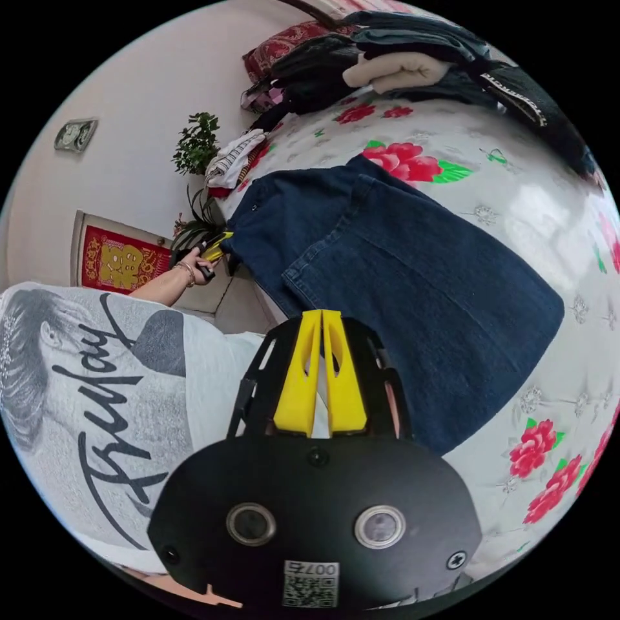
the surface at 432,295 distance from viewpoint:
6.6 inches
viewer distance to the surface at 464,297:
5.8 inches
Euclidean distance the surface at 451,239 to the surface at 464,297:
2.7 inches
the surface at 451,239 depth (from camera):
6.3 inches
